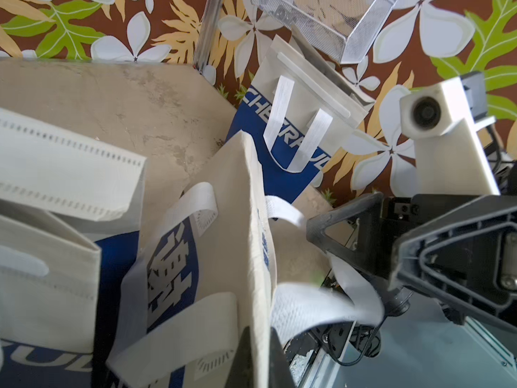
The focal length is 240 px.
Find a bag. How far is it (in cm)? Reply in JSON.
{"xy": [297, 114], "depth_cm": 40.1}
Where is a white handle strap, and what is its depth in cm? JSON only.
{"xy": [321, 121], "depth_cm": 37.1}
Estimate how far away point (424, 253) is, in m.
0.117
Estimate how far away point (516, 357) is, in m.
0.654
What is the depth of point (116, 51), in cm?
62.8
